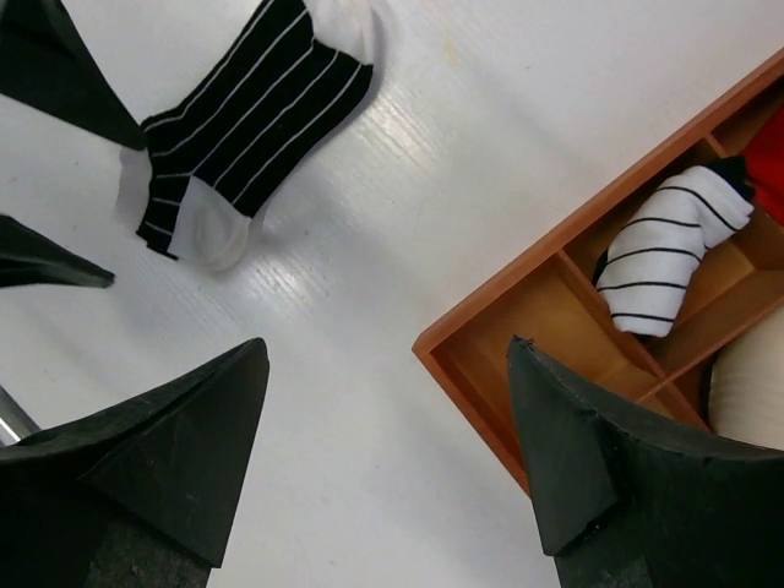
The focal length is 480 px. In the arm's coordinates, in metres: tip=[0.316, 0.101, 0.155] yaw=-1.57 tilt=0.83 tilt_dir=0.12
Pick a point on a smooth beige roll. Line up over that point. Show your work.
Smooth beige roll: at (747, 379)
Where the gripper would land: (427, 310)
Offset right in the image ≈ 0.159 m
Offset up in the image ≈ -0.027 m
Image right, in the arm's axes = (cos(yaw), sin(yaw)) = (cos(-1.57), sin(-1.57)) = (0.001, -1.000)
Image up, in the arm's axes = (-sin(yaw), cos(yaw)) = (1.000, 0.001)
Move = offset right × image right + offset up × image up = 0.159 × (0.001, -1.000) + (-0.027) × (1.000, 0.001) = (-0.027, -0.159) m
Target = tip + move = (0.316, 0.101) + (-0.027, -0.159) = (0.289, -0.058) m
Length of the move = √((-0.027)² + (-0.159)²) = 0.161 m
Lined up to begin with (within 0.02 m)? 0.161 ≥ 0.02, so no
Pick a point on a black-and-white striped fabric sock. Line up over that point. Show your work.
Black-and-white striped fabric sock: at (695, 211)
Where the gripper would land: (427, 310)
Offset right in the image ≈ 0.130 m
Offset up in the image ≈ 0.053 m
Image right, in the arm's axes = (cos(yaw), sin(yaw)) = (cos(-1.57), sin(-1.57)) = (0.001, -1.000)
Image up, in the arm's axes = (-sin(yaw), cos(yaw)) = (1.000, 0.001)
Move = offset right × image right + offset up × image up = 0.130 × (0.001, -1.000) + 0.053 × (1.000, 0.001) = (0.053, -0.130) m
Target = tip + move = (0.316, 0.101) + (0.053, -0.130) = (0.369, -0.029) m
Length of the move = √(0.053² + (-0.130)²) = 0.140 m
Lined up to begin with (within 0.02 m)? 0.140 ≥ 0.02, so no
